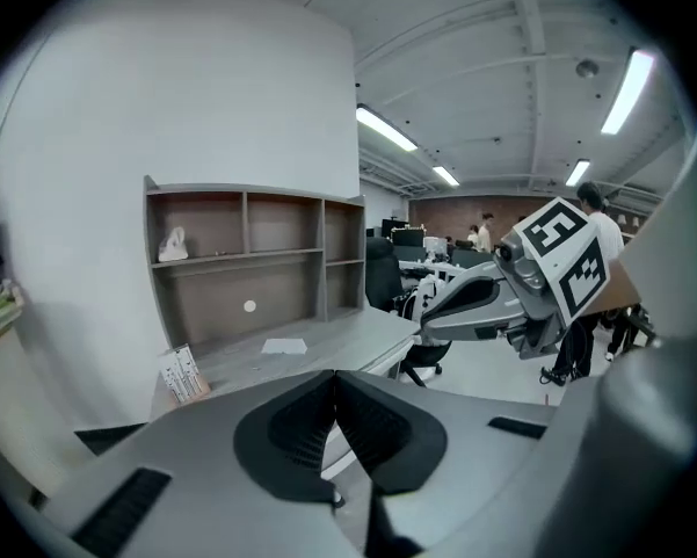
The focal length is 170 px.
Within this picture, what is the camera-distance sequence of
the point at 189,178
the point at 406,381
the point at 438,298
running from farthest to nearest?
the point at 406,381 → the point at 189,178 → the point at 438,298

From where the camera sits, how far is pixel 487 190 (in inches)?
155.30

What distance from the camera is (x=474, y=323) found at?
142mm

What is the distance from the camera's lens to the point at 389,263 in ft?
4.70

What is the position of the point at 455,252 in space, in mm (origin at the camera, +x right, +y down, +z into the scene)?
(1509, -381, 2267)

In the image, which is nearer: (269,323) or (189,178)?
(189,178)

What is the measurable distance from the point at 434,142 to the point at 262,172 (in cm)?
348.6

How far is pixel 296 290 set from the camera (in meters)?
0.80

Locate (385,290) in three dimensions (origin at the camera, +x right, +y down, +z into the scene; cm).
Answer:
(28.6, 8.9, 132.8)

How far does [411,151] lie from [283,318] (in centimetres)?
354.4

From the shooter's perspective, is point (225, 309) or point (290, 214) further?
point (290, 214)

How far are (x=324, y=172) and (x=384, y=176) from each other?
427.3 centimetres

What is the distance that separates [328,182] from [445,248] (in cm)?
250.4

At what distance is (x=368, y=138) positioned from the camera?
2.71 meters

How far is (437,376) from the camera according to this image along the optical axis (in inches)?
52.04

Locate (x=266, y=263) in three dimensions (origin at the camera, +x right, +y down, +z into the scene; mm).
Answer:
(-344, -65, 686)

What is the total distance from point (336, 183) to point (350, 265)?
1.463 feet

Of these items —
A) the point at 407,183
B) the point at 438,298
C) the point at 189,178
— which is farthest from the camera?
the point at 407,183

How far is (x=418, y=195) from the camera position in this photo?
5.33 meters

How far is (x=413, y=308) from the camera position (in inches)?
42.23

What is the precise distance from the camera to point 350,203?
2.580ft

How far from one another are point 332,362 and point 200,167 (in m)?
0.83

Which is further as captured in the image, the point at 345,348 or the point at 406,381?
the point at 406,381
